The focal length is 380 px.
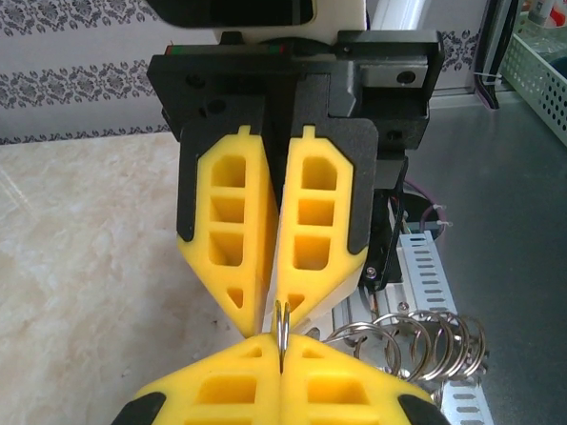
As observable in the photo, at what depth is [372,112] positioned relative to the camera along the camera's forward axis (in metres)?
0.140

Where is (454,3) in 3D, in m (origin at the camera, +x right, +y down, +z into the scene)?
(0.268, -0.328, 0.590)

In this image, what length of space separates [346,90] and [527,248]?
42.5 cm

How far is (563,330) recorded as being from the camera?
0.367 meters

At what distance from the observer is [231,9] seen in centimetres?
10.2

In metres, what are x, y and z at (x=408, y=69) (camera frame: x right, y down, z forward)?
(0.041, -0.047, 0.124)

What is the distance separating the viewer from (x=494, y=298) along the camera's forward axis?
0.398m

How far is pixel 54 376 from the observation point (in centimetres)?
38.3

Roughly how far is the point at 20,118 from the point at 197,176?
2.753 ft

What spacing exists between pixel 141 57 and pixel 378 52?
64.7cm

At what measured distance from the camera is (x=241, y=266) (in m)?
0.111

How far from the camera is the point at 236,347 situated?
0.083 meters

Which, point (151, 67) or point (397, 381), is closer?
point (397, 381)

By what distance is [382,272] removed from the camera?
0.429 metres

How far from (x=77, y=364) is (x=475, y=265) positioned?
452 mm

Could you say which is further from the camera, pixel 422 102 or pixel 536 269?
pixel 536 269

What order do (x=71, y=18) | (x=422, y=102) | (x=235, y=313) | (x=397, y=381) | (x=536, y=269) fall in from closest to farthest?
(x=397, y=381) → (x=235, y=313) → (x=422, y=102) → (x=536, y=269) → (x=71, y=18)
